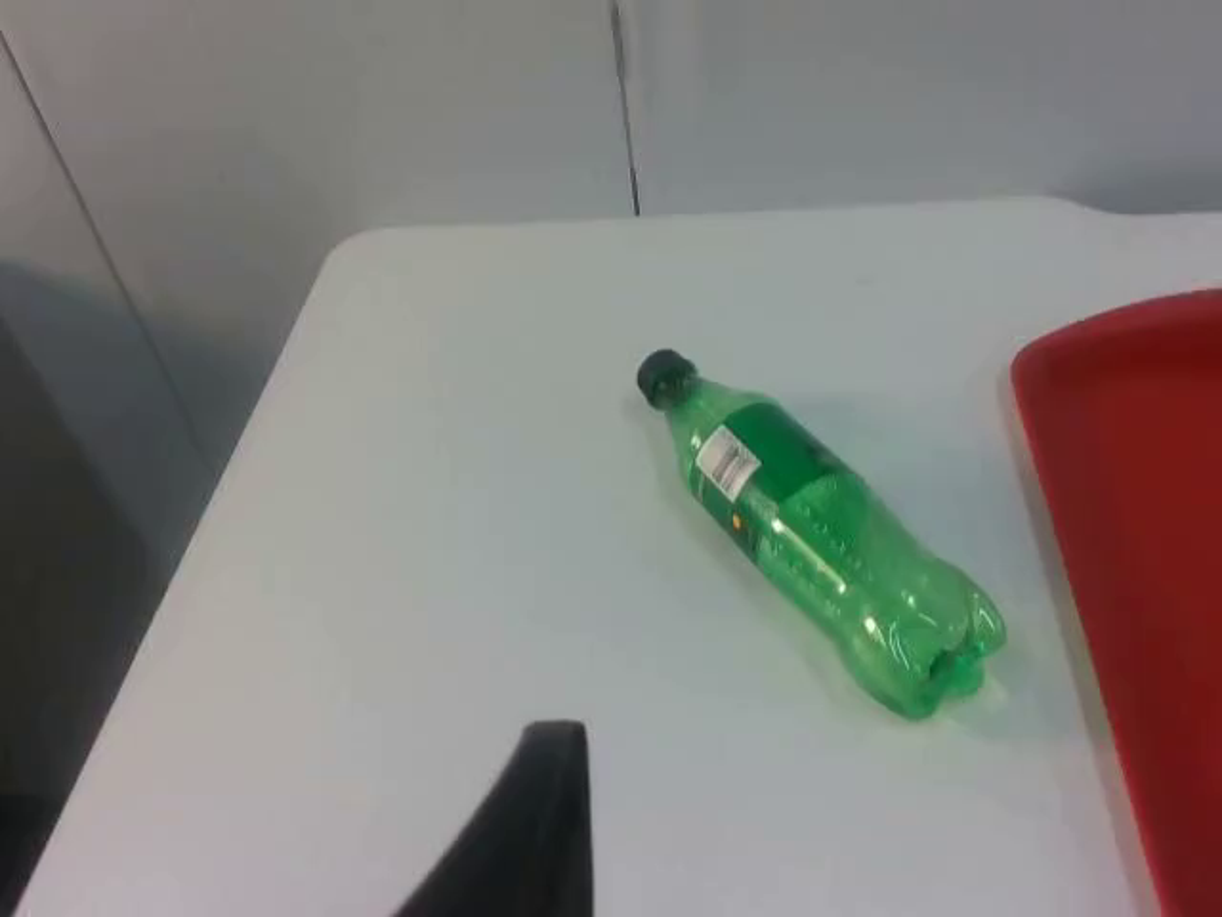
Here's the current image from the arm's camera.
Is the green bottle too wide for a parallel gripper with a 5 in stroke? no
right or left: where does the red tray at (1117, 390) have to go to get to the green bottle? left
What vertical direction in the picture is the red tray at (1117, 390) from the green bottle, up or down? up
